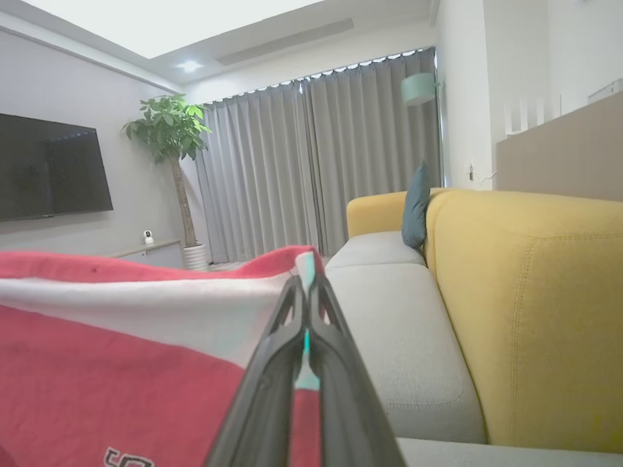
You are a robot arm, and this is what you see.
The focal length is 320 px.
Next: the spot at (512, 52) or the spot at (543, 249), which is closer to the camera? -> The nearer one is the spot at (543, 249).
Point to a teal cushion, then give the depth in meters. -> (415, 205), 1.84 meters
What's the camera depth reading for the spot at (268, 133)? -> It's 4.01 meters away.
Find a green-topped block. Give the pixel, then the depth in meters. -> The camera can't see the green-topped block from here.
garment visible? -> Yes.
